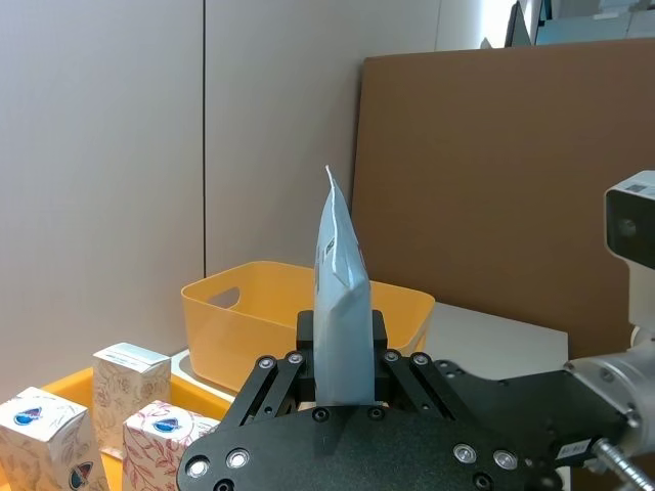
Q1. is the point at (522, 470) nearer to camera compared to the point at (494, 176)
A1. yes

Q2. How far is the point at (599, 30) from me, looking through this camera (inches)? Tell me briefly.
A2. Around 92.2 in.

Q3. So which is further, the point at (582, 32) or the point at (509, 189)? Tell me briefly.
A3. The point at (582, 32) lies farther out.

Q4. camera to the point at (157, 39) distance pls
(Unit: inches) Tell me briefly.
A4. 18.5 in, roughly.

